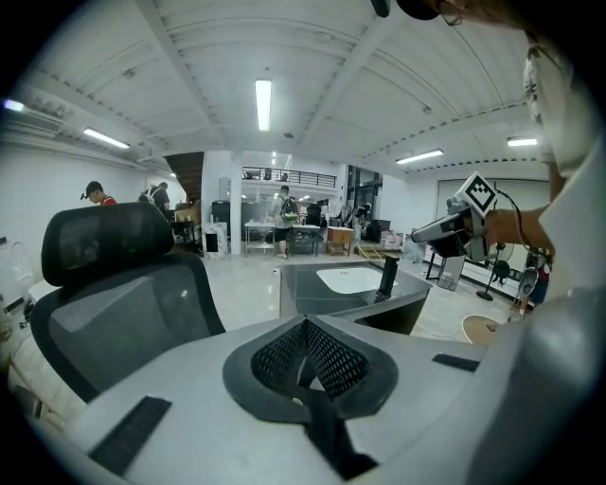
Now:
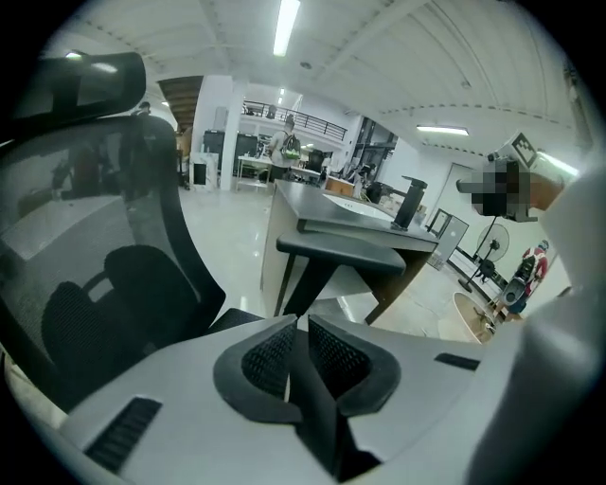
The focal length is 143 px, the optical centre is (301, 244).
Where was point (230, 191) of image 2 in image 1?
[241, 255]
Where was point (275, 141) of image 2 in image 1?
[274, 207]
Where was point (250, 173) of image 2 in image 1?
[257, 236]
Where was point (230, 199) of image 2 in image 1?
[242, 263]
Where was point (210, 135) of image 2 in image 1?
[217, 206]
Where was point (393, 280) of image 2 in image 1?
[399, 326]
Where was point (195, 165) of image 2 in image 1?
[207, 235]
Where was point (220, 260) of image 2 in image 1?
[240, 327]
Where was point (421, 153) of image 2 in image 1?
[407, 182]
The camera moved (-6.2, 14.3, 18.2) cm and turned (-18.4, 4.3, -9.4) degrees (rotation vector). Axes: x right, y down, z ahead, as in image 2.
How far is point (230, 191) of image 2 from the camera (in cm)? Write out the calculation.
Match in image 1: (241, 255)
Lens distortion: too large to triangulate
Estimated depth ≈ 293.9 cm
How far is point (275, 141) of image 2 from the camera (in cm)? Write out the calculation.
Match in image 1: (274, 207)
Lens distortion: too large to triangulate
Estimated depth ≈ 235.2 cm
